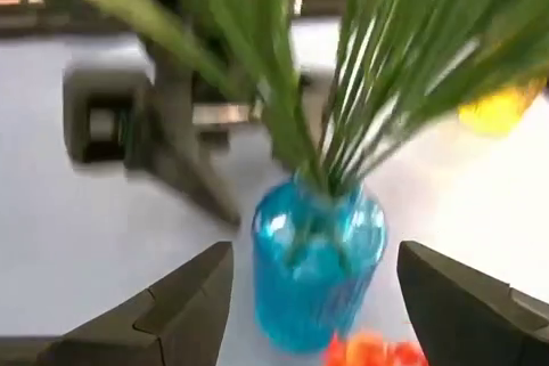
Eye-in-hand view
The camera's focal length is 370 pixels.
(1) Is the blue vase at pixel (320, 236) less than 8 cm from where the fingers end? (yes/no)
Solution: yes
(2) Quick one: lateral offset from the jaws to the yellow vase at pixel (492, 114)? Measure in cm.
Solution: About 18.6 cm to the right.
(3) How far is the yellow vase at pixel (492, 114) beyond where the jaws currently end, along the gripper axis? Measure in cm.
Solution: 26.8 cm along the approach axis.
